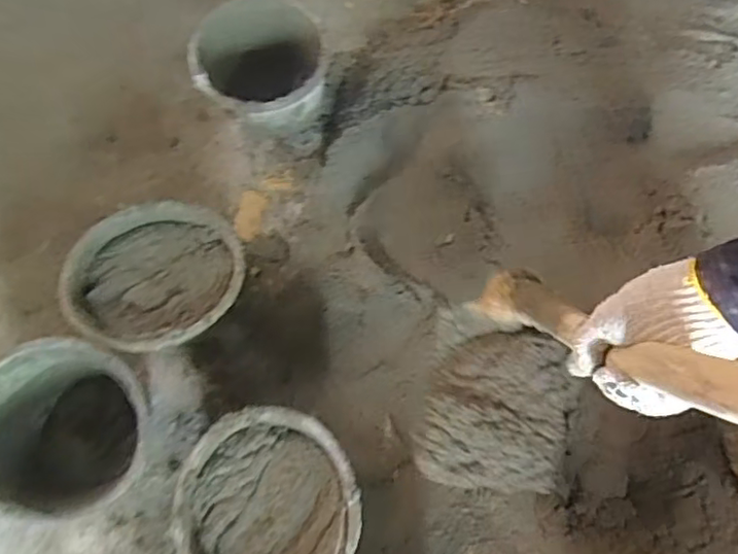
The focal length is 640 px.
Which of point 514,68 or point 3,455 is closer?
point 3,455

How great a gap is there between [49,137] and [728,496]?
1.313 metres

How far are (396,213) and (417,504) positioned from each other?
19.31 inches

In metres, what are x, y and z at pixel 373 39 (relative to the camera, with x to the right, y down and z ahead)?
(0.009, -0.487, 1.296)

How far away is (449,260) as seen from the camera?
44.42 inches

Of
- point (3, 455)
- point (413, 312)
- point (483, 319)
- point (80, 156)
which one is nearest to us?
point (483, 319)

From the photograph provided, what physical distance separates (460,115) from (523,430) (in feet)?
2.025

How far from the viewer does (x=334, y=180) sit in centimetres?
116.4

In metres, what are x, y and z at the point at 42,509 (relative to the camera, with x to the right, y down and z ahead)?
(-0.425, 0.303, 0.851)

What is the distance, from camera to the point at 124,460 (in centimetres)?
98.7

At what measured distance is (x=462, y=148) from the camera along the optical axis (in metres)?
1.144

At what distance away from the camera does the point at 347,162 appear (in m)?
1.159

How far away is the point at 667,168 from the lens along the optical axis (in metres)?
1.123

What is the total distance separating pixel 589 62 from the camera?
1135mm

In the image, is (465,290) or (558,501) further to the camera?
(465,290)

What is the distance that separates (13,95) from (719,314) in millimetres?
1273

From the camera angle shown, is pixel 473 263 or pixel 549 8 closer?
pixel 473 263

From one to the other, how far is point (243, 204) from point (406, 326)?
0.367 metres

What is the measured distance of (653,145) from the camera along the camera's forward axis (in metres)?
1.125

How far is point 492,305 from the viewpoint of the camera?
78.5cm

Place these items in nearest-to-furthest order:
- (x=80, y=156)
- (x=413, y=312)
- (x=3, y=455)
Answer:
1. (x=3, y=455)
2. (x=413, y=312)
3. (x=80, y=156)

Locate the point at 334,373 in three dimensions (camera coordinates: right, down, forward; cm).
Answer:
(-5.6, 15.6, 103.9)

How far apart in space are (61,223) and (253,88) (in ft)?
1.412
